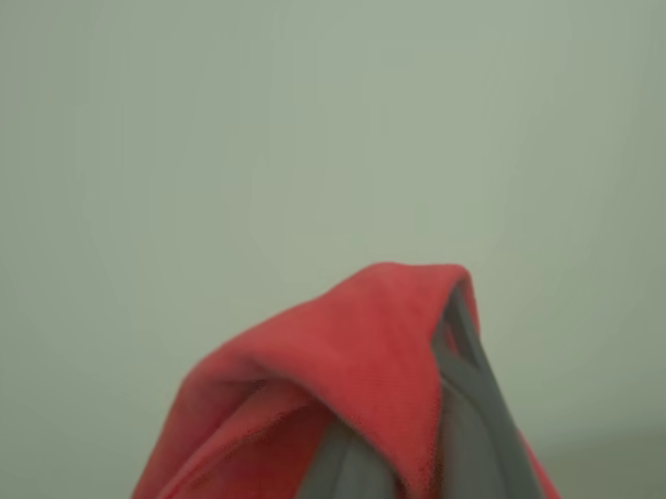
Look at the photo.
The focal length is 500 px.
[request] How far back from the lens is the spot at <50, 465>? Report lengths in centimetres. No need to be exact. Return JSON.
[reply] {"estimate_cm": 60}
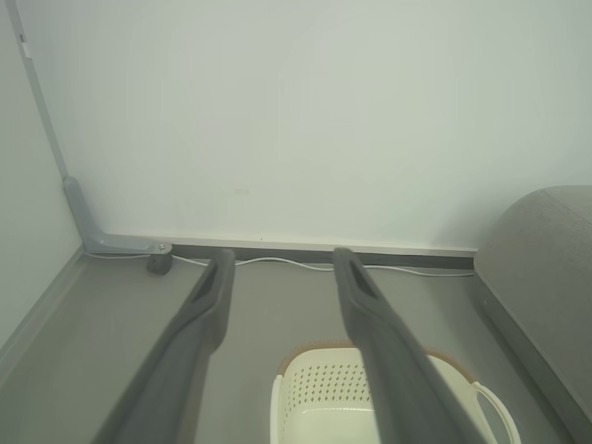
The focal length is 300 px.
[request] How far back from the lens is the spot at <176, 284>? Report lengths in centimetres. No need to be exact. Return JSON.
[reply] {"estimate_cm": 74}
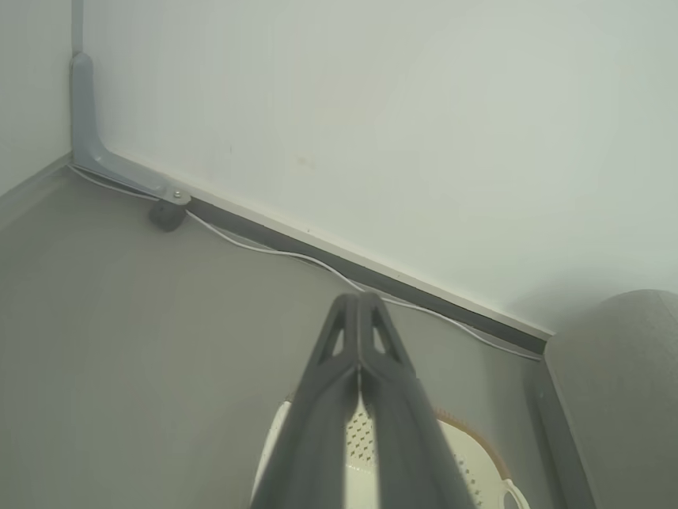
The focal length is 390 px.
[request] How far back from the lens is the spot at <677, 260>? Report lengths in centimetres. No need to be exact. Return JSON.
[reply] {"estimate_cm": 70}
